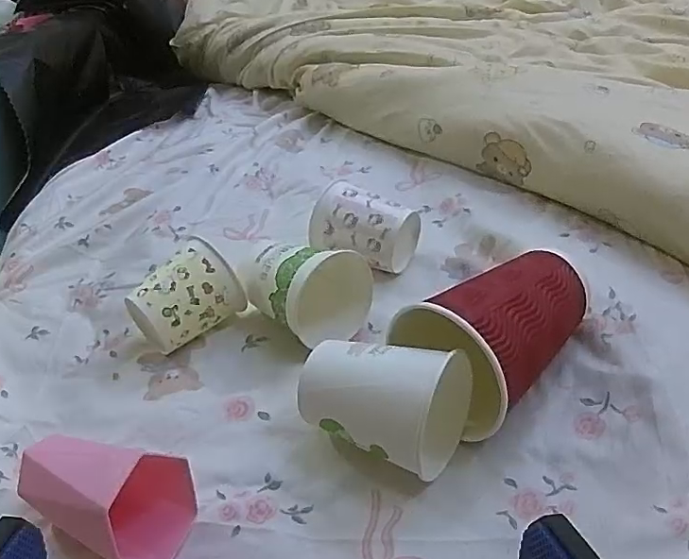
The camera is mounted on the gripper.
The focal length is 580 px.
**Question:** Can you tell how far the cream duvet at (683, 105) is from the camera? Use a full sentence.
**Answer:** The distance from the camera to the cream duvet at (683, 105) comes out to 0.504 m.

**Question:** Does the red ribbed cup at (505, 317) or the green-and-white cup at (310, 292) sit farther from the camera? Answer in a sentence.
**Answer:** Between the green-and-white cup at (310, 292) and the red ribbed cup at (505, 317), the one that lies farther from the camera is the green-and-white cup.

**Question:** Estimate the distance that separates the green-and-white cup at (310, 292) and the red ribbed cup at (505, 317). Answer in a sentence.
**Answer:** The segment joining the green-and-white cup at (310, 292) and the red ribbed cup at (505, 317) has a length of 0.131 m.

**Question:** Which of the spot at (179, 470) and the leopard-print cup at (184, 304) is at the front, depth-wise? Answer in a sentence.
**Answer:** Of the spot at (179, 470) and the leopard-print cup at (184, 304), the camera is closer to the spot at (179, 470).

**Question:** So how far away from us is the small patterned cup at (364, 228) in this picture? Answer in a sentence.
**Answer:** Seen from the camera, the small patterned cup at (364, 228) lies at a depth of 0.454 m.

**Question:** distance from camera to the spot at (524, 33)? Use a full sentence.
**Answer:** The distance from the camera to the spot at (524, 33) comes out to 0.750 m.

